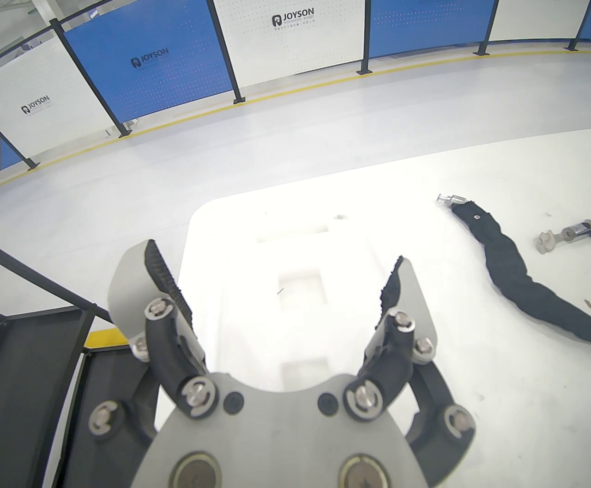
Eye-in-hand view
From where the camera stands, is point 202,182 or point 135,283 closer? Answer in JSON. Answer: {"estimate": "point 135,283"}
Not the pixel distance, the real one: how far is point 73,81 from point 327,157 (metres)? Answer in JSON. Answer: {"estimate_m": 2.70}
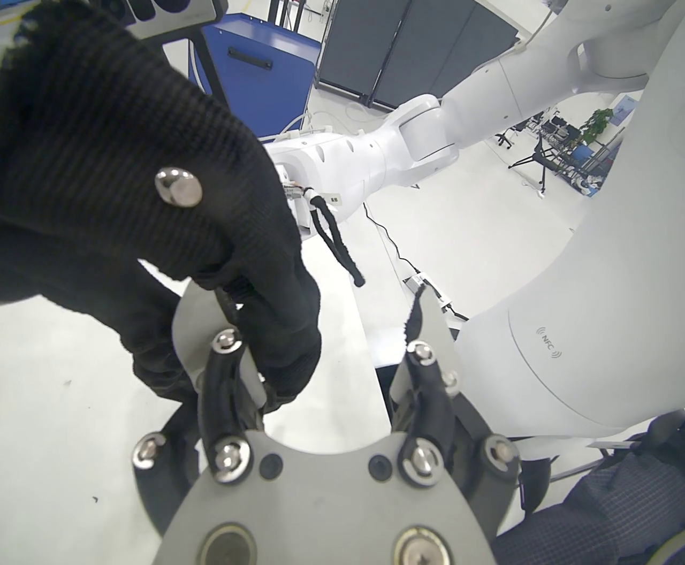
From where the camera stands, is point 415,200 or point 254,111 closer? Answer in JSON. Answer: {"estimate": "point 254,111"}
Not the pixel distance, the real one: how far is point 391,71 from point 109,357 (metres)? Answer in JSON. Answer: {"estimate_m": 4.35}
